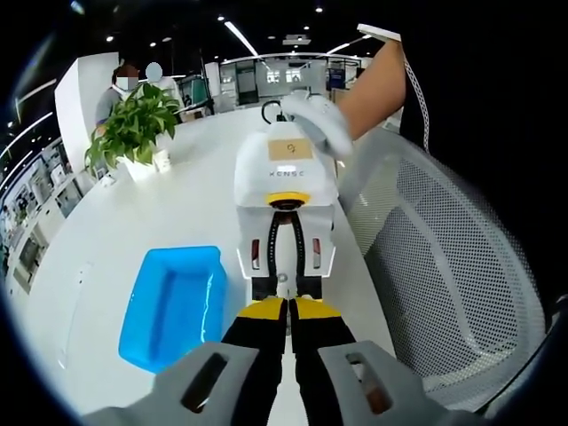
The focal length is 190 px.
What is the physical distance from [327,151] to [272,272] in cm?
10.7

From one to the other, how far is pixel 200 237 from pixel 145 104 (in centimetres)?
51.2

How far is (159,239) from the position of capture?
30.5 cm

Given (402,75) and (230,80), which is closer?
(402,75)

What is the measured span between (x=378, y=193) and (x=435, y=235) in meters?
0.140

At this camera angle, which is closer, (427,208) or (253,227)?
(253,227)

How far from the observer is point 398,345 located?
0.538 feet

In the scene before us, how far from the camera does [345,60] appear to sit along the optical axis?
12.171 ft

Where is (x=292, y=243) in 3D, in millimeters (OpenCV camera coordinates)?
(8, 45, 286)

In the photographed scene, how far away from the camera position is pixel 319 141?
10.9cm

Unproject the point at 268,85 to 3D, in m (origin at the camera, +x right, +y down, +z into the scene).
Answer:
(-0.541, -3.758, 4.531)

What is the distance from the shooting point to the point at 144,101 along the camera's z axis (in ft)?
1.312

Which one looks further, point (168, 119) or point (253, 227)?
point (168, 119)

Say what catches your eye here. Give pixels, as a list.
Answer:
- mesh chair (444, 267)

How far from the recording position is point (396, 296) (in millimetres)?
208

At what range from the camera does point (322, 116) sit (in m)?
0.103

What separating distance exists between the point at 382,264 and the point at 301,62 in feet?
18.954

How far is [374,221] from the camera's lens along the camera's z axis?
302mm
